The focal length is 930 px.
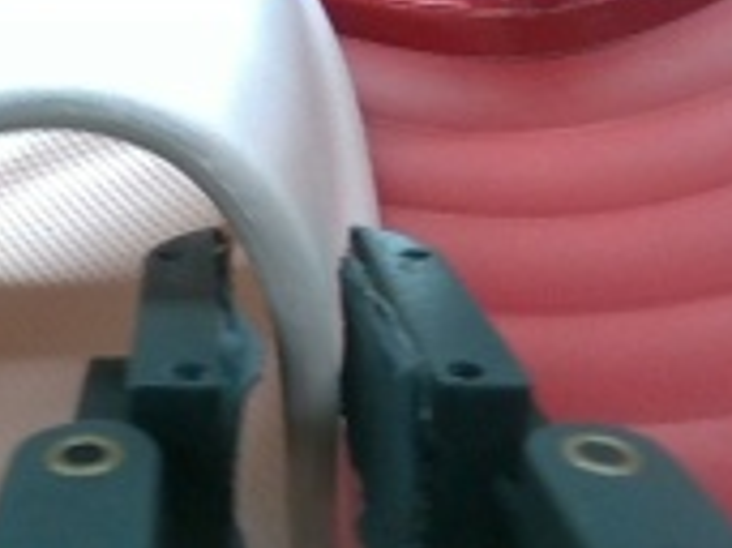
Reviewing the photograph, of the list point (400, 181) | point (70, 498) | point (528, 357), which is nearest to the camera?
point (70, 498)

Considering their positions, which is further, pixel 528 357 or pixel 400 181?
pixel 400 181

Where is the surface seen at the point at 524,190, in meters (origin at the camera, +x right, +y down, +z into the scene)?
(0.028, -0.015, 0.176)

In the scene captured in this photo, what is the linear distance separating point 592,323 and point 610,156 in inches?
1.33

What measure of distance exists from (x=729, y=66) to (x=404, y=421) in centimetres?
12.8

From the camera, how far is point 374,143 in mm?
186

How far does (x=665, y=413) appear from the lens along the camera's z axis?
6.11 inches

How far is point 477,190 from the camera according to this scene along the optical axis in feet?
0.58

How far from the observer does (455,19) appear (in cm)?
18.8

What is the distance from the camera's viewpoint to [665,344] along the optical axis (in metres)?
0.16

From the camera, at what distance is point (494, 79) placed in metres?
0.19

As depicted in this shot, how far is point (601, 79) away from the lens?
18.3cm

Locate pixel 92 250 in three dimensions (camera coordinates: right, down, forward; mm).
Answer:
(-49, -4, 161)

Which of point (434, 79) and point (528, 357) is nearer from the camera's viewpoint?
point (528, 357)

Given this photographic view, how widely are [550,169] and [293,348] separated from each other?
0.10 meters

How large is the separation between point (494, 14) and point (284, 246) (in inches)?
4.51

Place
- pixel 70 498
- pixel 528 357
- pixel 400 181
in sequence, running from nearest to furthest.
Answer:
pixel 70 498 < pixel 528 357 < pixel 400 181

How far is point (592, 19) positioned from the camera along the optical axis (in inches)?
7.27

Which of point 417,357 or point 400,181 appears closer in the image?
point 417,357

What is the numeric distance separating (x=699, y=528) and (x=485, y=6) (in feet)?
0.46

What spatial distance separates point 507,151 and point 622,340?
0.04 m

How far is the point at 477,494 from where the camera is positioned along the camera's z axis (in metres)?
0.08

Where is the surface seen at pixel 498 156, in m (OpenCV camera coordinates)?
(0.024, -0.022, 0.180)
